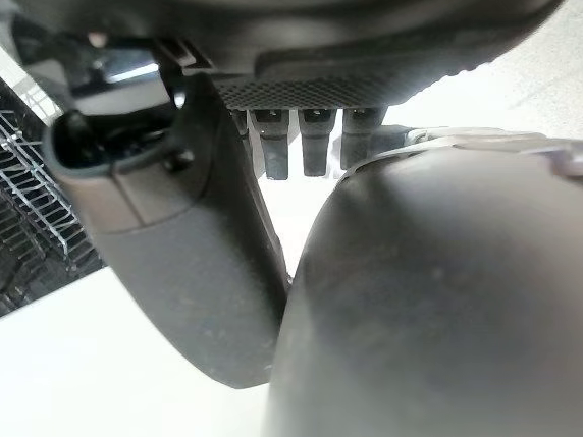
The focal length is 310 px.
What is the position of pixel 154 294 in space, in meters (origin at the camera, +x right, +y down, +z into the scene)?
(-0.029, 0.016, 0.064)

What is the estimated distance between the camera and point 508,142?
0.351ft

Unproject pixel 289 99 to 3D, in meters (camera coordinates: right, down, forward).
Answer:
(0.000, -0.029, 0.078)

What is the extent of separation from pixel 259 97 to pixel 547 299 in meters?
0.07

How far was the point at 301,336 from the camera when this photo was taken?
0.208 ft

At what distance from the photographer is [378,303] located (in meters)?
0.06

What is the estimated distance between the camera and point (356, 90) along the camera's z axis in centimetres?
7.2

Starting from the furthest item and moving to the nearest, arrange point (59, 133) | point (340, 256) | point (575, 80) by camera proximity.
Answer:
point (575, 80) > point (340, 256) > point (59, 133)

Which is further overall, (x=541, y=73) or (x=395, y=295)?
(x=541, y=73)

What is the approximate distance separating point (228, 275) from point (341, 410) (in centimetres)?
3.1

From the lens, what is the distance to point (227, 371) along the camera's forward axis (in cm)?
7.8

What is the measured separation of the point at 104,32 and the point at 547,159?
4.12 inches

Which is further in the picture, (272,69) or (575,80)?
(575,80)

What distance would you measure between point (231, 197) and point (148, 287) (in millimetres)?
27

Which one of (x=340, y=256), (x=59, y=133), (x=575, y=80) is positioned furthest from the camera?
(x=575, y=80)

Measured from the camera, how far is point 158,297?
0.06 meters

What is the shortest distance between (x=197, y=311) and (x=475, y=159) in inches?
3.24

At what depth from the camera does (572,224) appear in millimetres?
60

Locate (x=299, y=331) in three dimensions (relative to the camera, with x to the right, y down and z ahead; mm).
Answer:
(2, 24, 65)

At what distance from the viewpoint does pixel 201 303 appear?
0.207ft

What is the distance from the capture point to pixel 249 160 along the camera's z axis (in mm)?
67

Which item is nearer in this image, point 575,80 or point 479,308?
point 479,308

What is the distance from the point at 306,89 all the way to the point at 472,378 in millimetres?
64
